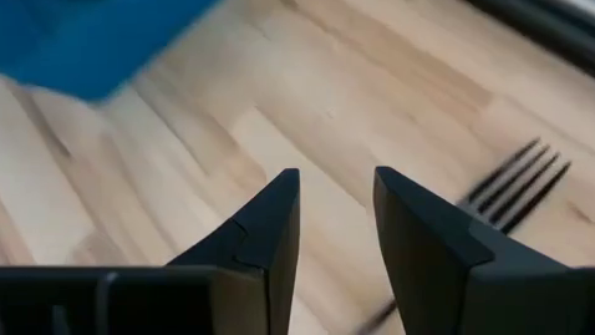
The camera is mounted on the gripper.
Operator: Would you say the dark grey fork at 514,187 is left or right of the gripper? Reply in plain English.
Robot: I'm going with right.
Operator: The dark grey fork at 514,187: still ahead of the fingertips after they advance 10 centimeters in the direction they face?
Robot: No.
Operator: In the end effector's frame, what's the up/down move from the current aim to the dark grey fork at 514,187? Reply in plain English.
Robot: Looks like 4.7 centimeters down.
